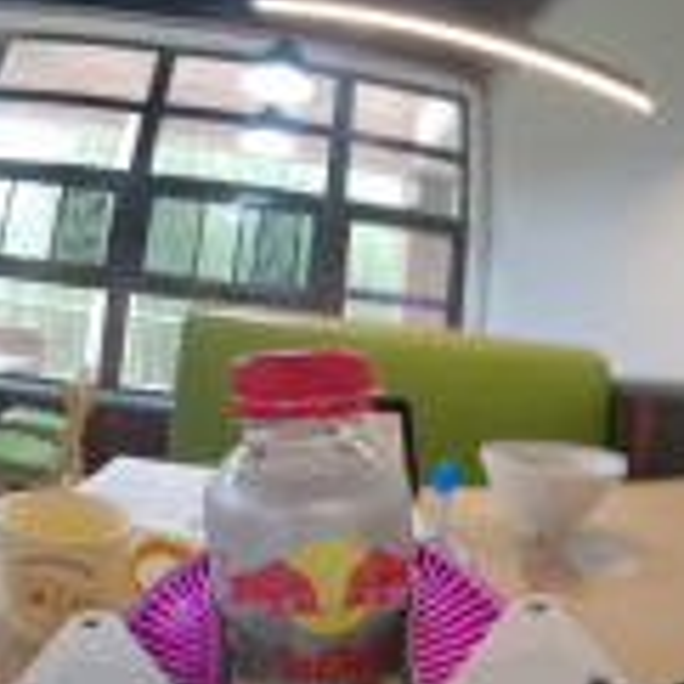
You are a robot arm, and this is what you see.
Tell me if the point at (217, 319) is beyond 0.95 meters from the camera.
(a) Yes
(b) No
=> (a)
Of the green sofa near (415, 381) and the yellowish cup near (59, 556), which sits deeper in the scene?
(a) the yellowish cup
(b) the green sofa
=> (b)
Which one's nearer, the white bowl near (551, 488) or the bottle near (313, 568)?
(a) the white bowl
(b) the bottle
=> (b)
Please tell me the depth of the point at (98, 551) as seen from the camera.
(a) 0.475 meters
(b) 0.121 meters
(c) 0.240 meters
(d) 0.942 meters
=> (c)
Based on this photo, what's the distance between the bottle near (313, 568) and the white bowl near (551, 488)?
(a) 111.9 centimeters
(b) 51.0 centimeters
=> (b)
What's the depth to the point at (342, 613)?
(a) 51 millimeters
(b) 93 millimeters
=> (b)
